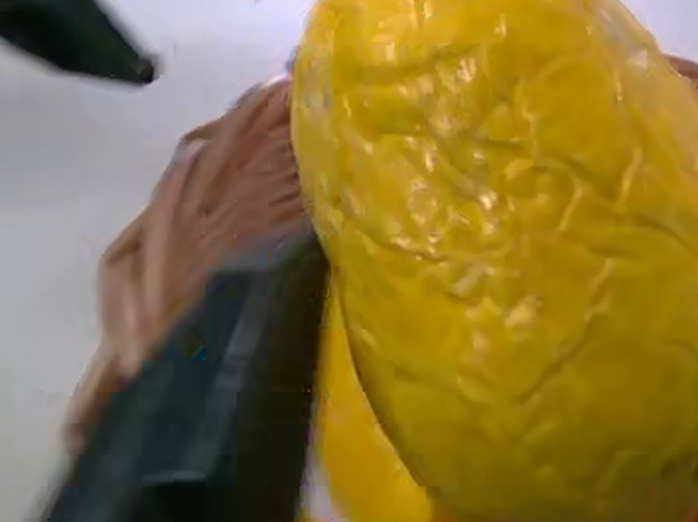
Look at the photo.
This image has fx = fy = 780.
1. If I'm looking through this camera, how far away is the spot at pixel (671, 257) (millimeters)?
Measured from the camera, the spot at pixel (671, 257) is 71 mm away.
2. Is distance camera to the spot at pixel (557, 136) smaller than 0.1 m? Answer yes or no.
yes
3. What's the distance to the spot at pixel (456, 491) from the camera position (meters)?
From where the picture was taken, the spot at pixel (456, 491) is about 0.078 m away.
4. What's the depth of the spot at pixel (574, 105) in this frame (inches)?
From where the picture was taken, the spot at pixel (574, 105) is about 2.8 in away.
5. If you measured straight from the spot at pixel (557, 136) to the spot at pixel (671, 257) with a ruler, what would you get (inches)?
Between the spot at pixel (557, 136) and the spot at pixel (671, 257), the distance is 0.6 in.
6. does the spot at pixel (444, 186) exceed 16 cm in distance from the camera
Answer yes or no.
no
